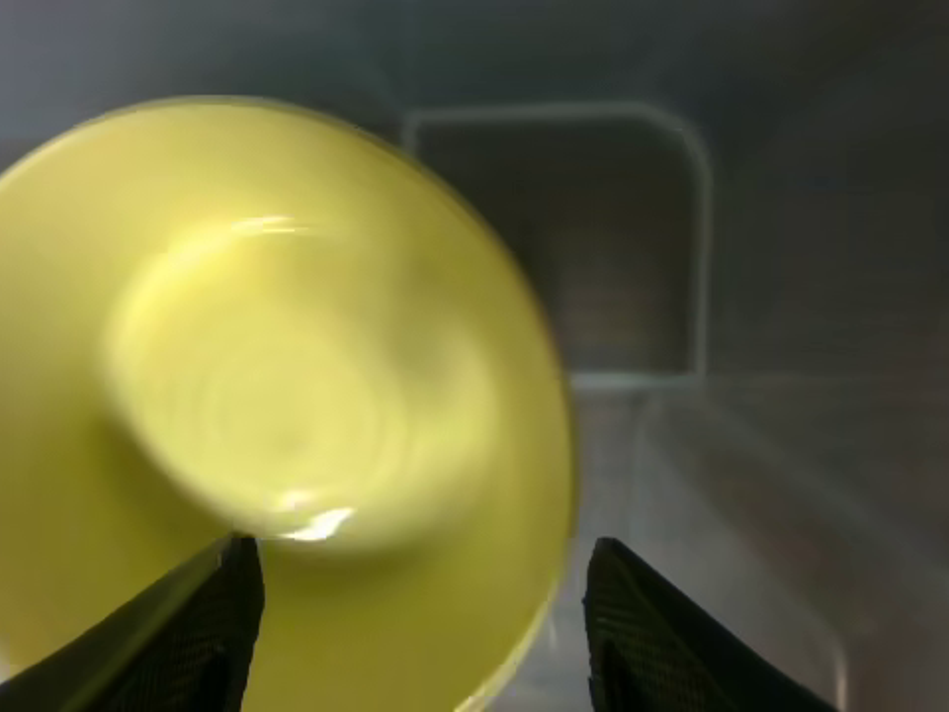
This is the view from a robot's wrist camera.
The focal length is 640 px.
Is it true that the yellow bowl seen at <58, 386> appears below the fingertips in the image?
no
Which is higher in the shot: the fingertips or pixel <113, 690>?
the fingertips
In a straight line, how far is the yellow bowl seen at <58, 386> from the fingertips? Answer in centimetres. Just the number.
9.2
